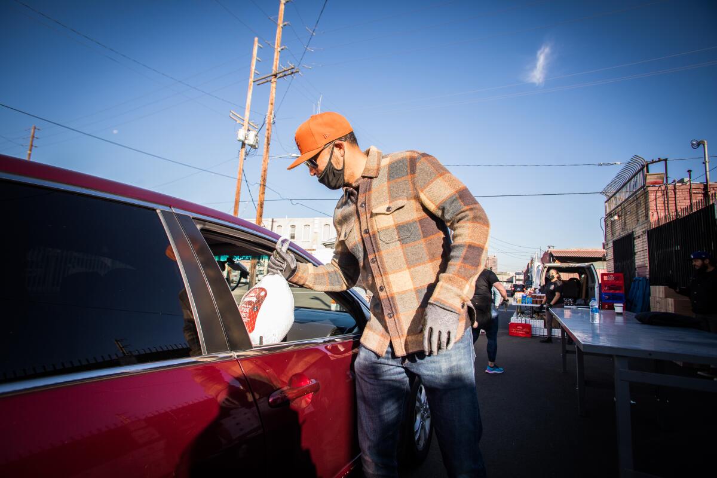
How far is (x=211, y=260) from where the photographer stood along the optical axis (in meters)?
1.42

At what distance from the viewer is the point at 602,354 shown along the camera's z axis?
252 cm

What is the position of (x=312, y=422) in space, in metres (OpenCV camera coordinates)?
(-0.19, 0.77, 1.56)

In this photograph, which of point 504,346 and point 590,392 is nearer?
point 590,392

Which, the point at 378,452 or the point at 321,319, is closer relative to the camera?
the point at 378,452

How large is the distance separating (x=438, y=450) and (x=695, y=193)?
11572mm

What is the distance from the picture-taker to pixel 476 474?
1.49 metres

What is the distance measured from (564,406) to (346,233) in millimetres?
4214

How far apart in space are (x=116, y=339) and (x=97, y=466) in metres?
0.33

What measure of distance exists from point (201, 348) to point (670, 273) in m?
10.9

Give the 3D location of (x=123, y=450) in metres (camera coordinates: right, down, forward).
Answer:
(-0.55, 0.50, 0.87)

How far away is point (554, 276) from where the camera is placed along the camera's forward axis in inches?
421

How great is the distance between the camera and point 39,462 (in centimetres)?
74

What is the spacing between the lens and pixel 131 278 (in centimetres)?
117

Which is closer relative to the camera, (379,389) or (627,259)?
(379,389)

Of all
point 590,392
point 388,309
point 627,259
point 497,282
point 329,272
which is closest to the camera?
point 388,309

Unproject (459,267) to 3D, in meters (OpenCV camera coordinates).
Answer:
(0.39, 0.11, 1.45)

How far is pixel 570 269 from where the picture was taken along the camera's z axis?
11633 mm

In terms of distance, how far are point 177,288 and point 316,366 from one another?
0.72m

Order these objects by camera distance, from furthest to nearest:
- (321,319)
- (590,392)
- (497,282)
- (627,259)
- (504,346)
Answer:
1. (627,259)
2. (504,346)
3. (497,282)
4. (590,392)
5. (321,319)

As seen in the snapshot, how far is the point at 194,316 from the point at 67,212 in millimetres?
487

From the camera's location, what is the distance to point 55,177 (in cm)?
107

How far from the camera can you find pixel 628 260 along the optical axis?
40.9 feet
